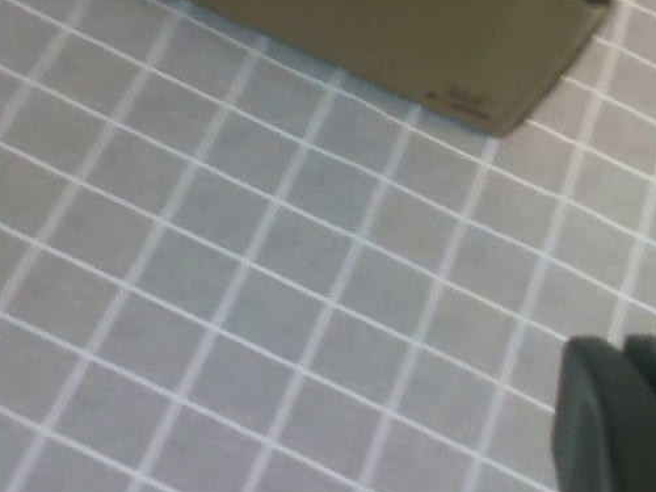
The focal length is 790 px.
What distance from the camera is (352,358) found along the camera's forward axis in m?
0.399

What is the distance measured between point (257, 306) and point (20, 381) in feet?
0.384

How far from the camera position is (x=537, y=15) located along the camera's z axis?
1.186ft

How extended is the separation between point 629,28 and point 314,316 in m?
0.282

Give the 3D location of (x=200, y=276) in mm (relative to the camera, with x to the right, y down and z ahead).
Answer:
(-65, 15, 400)

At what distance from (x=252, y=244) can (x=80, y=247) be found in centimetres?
8.6

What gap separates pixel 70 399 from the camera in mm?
370

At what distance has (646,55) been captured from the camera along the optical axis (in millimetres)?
500

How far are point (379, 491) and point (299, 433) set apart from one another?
47 millimetres

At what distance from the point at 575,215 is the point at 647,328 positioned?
0.072 metres

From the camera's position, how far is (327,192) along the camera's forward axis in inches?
16.86

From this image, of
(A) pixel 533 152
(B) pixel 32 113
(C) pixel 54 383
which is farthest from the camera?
(A) pixel 533 152

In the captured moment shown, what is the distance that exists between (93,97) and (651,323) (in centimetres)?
32.5

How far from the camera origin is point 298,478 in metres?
0.374

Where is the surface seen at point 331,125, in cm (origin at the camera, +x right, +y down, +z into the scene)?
(0.2, -6.8, 44.3)

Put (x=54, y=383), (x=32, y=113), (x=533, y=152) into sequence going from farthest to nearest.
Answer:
(x=533, y=152) → (x=32, y=113) → (x=54, y=383)

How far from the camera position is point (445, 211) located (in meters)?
0.436

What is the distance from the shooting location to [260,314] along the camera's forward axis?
15.71 inches

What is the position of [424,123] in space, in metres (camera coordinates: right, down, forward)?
(0.055, -0.070, 0.453)

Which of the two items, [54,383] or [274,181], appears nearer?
[54,383]

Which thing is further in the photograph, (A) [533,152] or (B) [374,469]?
(A) [533,152]

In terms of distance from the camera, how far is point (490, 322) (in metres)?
0.418

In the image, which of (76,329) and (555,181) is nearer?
(76,329)
